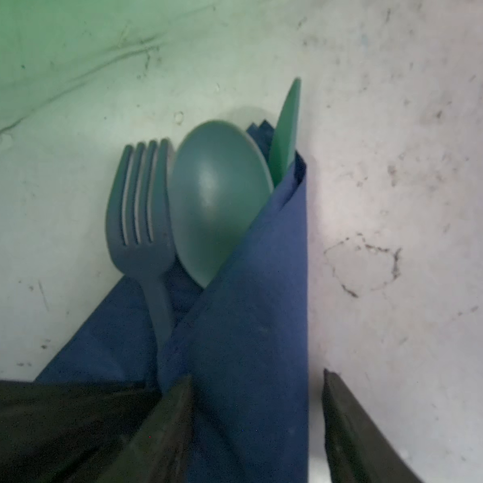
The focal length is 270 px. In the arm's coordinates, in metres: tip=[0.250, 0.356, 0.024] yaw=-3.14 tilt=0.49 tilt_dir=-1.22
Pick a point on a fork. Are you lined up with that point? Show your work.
Fork: pixel (139, 232)
Going straight down, the gripper lands at: (253, 378)
Error right in the image ≈ -0.037 m
Error up in the image ≈ 0.051 m
Image right, in the arm's axes = (cos(yaw), sin(yaw)) = (cos(-3.14), sin(-3.14)) = (-1.000, -0.002)
Image up, in the arm's axes = (-sin(yaw), cos(yaw)) = (0.002, -1.000)
Move = error right × image right + error up × image up = -0.037 × (-1.000, -0.002) + 0.051 × (0.002, -1.000) = (0.037, -0.051) m
Goal = tip + move = (0.250, 0.356) + (0.037, -0.051) = (0.287, 0.305) m
Distance to move = √(0.037² + (-0.051)²) = 0.063 m
Lined up (within 0.02 m)? 0.063 ≥ 0.02, so no
